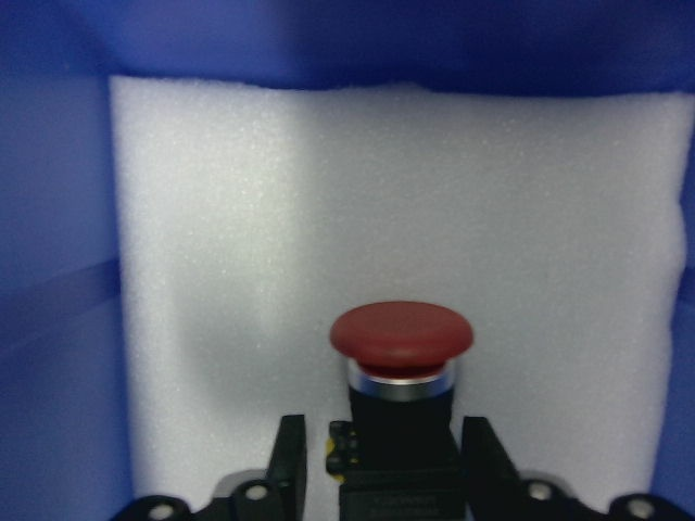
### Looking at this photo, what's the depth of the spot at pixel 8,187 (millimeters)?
Maybe 105 mm.

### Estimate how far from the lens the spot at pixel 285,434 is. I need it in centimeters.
It's about 13.9 cm away.

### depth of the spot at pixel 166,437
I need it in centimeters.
Roughly 16.2 cm.

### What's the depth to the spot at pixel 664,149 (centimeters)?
Depth: 15.0 cm.

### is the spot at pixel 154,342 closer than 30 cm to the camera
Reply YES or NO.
YES.

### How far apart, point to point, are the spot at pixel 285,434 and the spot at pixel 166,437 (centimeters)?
It's about 4.8 cm.

